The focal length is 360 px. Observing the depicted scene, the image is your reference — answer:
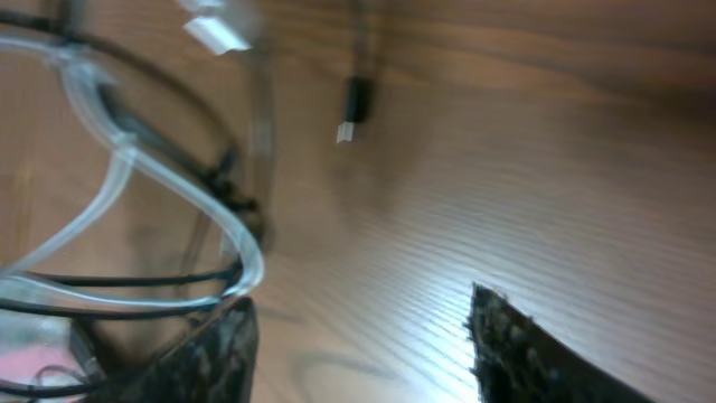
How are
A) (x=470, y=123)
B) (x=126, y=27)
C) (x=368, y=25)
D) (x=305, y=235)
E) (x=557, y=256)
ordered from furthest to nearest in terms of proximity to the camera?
1. (x=126, y=27)
2. (x=305, y=235)
3. (x=368, y=25)
4. (x=470, y=123)
5. (x=557, y=256)

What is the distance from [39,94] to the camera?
66.9 cm

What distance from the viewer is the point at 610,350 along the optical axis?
0.523ft

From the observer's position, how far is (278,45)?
11.03 inches

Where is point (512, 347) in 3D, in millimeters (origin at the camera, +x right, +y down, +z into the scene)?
(33, 31, 76)

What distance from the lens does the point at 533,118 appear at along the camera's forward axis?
0.575 ft

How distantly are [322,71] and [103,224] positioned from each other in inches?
17.11

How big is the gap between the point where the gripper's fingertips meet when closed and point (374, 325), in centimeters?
14.8

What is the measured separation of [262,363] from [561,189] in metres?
0.263

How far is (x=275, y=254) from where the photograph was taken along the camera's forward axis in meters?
0.289

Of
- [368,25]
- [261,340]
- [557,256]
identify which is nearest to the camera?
[557,256]

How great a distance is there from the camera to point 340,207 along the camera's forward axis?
248 mm

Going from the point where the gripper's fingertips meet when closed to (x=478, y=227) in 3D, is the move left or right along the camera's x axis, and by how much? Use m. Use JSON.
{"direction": "right", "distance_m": 0.066}

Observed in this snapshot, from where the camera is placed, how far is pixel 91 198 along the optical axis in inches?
20.82

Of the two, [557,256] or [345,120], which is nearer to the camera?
[557,256]

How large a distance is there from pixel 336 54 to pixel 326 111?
3.9cm

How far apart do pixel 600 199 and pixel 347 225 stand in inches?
5.64

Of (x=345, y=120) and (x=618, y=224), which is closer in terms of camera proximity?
(x=618, y=224)

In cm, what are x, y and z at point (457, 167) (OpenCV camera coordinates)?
(5.6, -1.8, 19.9)

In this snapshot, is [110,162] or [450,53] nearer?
[450,53]

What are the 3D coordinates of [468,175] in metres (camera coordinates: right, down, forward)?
(0.061, -0.013, 0.195)

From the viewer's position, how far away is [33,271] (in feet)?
2.416

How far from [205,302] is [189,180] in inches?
4.80

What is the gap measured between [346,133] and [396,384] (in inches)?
6.44

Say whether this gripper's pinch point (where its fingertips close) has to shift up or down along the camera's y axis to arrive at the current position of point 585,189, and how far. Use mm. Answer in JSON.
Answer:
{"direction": "up", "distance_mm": 39}

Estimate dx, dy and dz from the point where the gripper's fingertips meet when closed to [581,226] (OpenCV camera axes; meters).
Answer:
(0.104, -0.023, 0.070)

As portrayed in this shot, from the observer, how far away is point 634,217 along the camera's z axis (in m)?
0.153
